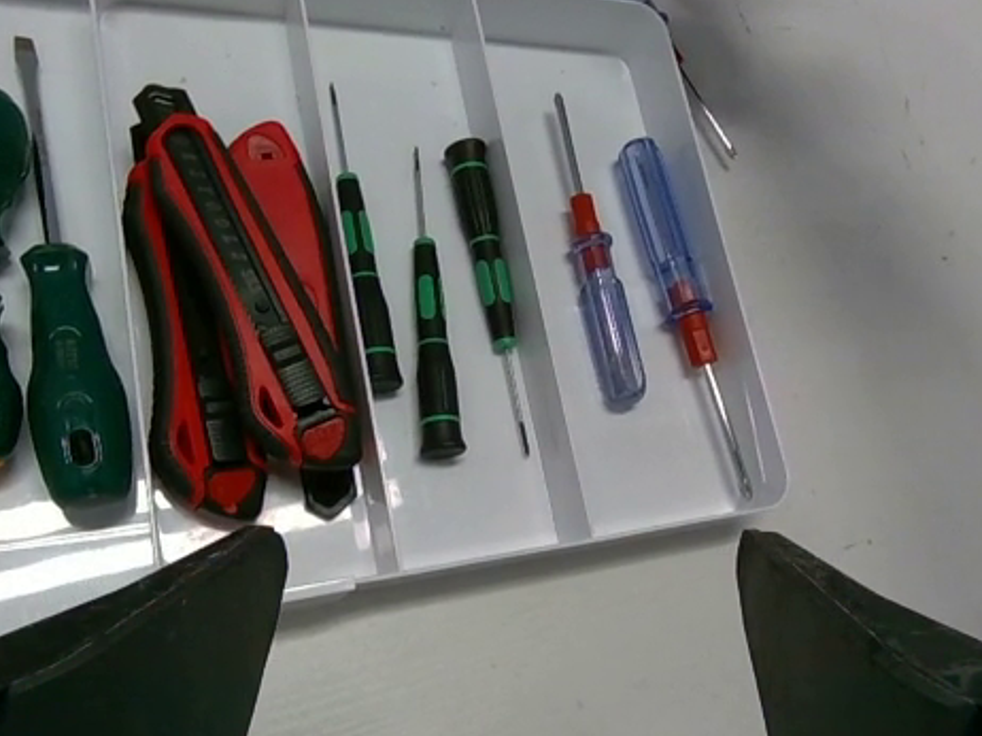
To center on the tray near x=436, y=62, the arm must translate left.
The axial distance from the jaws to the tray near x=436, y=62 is 12.6 inches.
